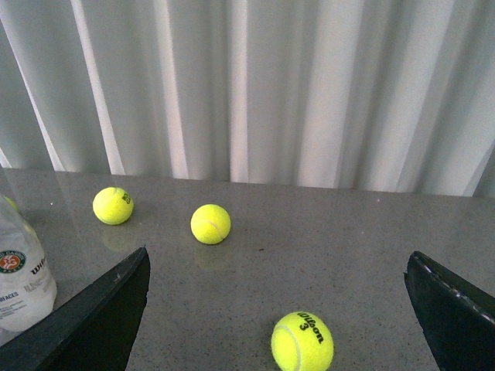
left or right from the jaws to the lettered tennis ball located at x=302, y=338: right
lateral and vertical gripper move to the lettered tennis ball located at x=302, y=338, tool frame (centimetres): 5 to the right; 21 down
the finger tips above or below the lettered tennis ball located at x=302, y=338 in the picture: above
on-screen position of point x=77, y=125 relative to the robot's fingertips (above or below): above
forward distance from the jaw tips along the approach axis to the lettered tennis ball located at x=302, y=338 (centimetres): 12
